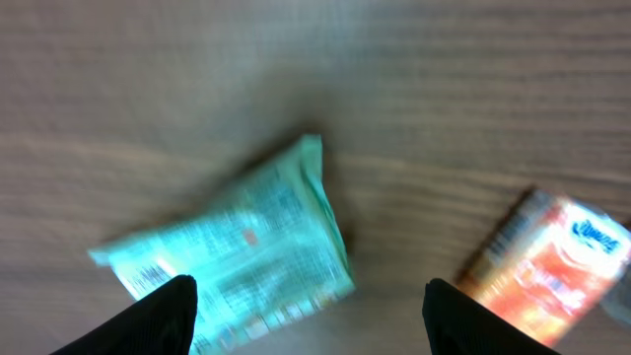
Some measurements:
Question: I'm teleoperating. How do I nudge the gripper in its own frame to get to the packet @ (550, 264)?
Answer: Right 12 centimeters, down 4 centimeters, forward 6 centimeters.

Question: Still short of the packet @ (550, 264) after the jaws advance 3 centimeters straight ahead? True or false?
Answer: True.

